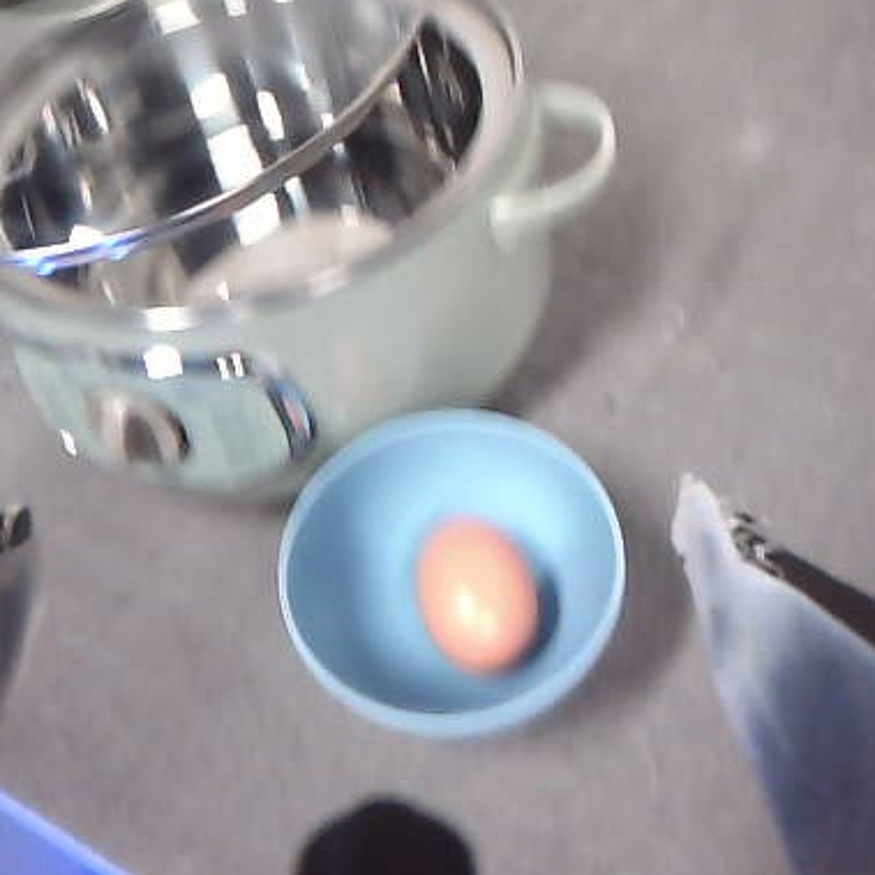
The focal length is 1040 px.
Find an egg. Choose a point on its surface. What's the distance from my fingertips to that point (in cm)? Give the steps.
Where the fingertips would meet: at (368, 534), depth ~ 13.4 cm
Egg: at (474, 594), depth ~ 36.8 cm
Ahead = object depth - fingertip depth = 36.8 - 13.4 = 23.4 cm
Right of the fingertips ~ 3.7 cm
Down from the fingertips ~ 6.6 cm
Straight-line distance = sqrt(ahead**2 + right**2 + down**2) = sqrt(23.4**2 + 3.7**2 + 6.6**2) = 24.6 cm
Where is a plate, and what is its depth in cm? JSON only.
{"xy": [352, 580], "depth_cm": 39.6}
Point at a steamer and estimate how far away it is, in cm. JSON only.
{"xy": [308, 312], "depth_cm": 35.4}
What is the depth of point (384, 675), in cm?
37.8
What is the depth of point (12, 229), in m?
0.42
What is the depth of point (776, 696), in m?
0.09
